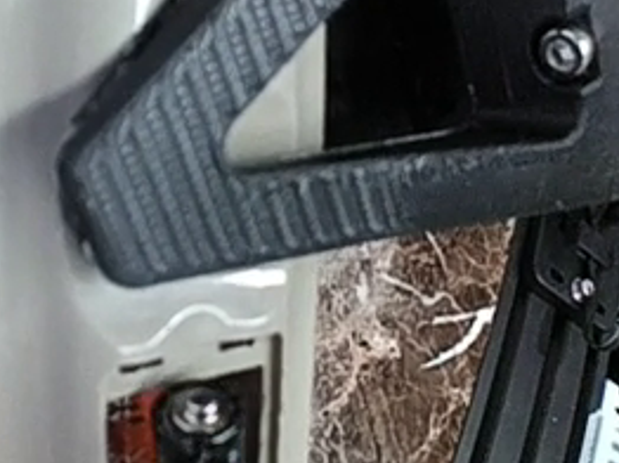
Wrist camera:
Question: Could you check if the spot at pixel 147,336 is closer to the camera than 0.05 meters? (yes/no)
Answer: no

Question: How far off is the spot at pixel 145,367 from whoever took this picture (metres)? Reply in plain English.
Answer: The camera is separated from the spot at pixel 145,367 by 0.086 meters.

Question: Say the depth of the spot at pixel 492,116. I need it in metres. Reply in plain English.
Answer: The spot at pixel 492,116 has a depth from the camera of 0.108 meters.

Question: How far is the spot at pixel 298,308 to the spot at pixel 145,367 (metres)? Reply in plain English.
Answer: The distance of the spot at pixel 298,308 from the spot at pixel 145,367 is about 0.022 meters.

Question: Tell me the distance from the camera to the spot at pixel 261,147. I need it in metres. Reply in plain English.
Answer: The camera is separated from the spot at pixel 261,147 by 0.089 meters.

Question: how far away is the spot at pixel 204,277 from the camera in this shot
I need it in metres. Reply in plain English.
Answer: The spot at pixel 204,277 lies at roughly 0.080 meters from the camera.

